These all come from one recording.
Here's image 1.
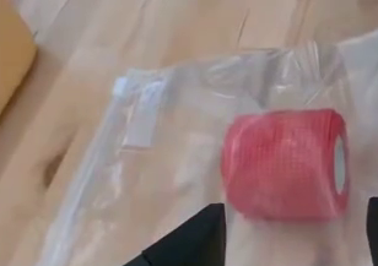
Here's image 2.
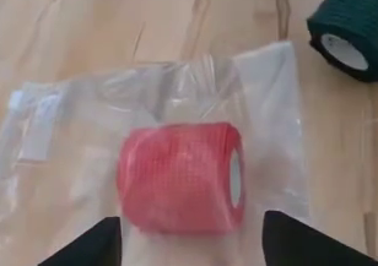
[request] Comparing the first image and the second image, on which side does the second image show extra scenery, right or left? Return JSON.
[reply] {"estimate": "right"}
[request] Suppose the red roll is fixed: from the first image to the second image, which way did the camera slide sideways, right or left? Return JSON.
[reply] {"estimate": "right"}
